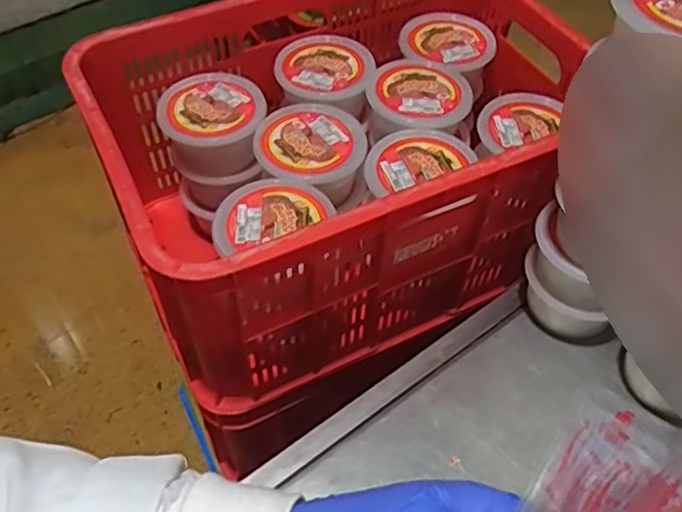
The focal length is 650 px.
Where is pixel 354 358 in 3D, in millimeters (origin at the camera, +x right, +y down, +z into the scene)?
(16, 118, 750)

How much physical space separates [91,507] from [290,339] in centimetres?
39.0

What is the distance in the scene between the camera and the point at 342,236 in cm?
54.6

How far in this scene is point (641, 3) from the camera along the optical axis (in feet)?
1.493

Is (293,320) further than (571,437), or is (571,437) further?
(293,320)

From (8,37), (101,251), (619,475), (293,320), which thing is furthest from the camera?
(8,37)

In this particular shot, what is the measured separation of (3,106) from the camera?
6.828ft

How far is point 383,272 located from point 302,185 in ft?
0.398

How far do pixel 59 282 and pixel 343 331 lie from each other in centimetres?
133.2

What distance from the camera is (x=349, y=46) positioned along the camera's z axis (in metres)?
0.798

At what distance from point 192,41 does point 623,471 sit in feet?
2.132

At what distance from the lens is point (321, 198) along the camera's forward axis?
0.661 metres

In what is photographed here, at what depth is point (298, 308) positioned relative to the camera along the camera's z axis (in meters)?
0.631

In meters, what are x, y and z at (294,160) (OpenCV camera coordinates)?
(-0.048, -0.099, 0.676)

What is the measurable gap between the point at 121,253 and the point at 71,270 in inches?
5.81

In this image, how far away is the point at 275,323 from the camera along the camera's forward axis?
62.0 centimetres

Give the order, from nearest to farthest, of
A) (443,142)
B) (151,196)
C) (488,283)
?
(443,142)
(488,283)
(151,196)

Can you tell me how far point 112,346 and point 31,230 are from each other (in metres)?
0.458

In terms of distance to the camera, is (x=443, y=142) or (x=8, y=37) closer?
(x=443, y=142)

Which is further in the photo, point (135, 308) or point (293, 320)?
point (135, 308)

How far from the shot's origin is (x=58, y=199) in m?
1.882

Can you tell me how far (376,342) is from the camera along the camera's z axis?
75.6 centimetres

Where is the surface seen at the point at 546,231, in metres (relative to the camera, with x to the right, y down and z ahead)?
(0.205, -0.024, 0.652)
